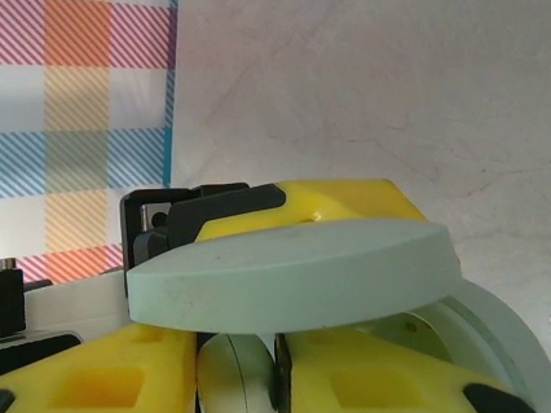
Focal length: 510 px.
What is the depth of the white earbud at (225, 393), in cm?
8.7
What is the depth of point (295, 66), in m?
0.466
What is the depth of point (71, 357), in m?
0.071
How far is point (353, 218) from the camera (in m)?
0.105
